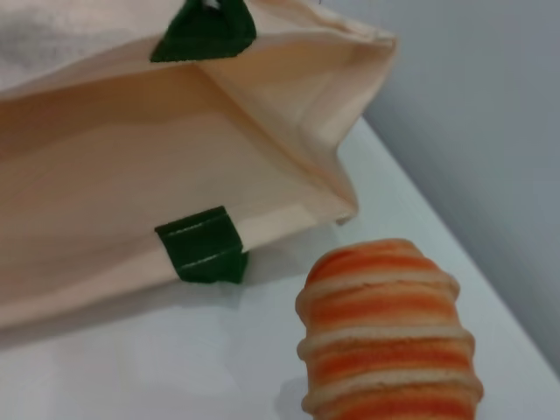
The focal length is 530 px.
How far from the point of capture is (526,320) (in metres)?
0.366

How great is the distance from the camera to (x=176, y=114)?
13.14 inches

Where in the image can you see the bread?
(386, 338)

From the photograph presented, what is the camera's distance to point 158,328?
0.830 ft

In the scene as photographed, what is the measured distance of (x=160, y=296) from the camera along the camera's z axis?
0.264m

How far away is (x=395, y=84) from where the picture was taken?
44.4 centimetres

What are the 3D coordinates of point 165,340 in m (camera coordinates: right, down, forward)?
(-0.056, 0.061, 0.250)

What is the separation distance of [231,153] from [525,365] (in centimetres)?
21.1

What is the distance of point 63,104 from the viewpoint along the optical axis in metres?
0.307

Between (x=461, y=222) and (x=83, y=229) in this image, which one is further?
(x=461, y=222)

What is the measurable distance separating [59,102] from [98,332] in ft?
0.461

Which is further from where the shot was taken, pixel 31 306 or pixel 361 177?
pixel 361 177

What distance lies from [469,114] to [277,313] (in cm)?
21.6

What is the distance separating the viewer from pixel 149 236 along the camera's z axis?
279 mm

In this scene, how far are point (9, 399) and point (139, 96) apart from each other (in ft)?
0.615

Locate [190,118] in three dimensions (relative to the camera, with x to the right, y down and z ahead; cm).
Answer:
(-6.0, -5.9, 33.6)

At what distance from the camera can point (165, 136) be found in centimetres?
32.2
